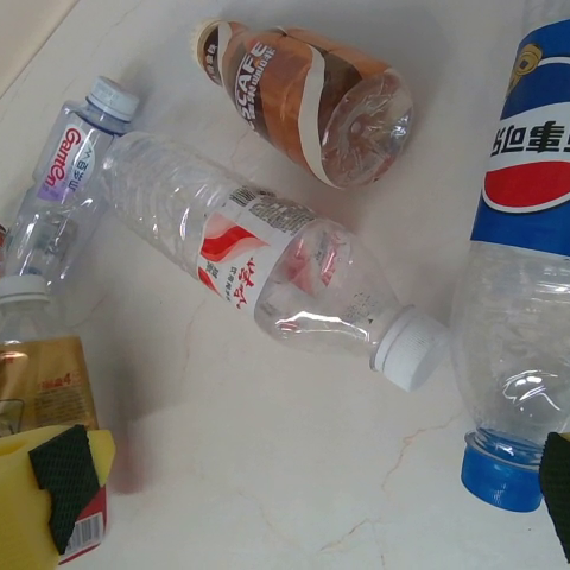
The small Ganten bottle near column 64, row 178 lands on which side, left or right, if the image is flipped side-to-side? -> right
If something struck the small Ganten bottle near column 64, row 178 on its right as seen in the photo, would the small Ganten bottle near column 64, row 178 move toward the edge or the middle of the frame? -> the edge
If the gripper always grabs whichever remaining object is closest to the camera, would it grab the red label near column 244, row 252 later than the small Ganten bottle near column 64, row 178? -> no
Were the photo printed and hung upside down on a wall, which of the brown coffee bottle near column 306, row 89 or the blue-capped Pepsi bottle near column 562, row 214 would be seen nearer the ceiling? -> the blue-capped Pepsi bottle
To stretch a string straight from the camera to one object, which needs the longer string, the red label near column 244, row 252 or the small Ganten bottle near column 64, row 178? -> the small Ganten bottle
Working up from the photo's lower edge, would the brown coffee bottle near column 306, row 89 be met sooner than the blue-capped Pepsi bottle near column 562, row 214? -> no
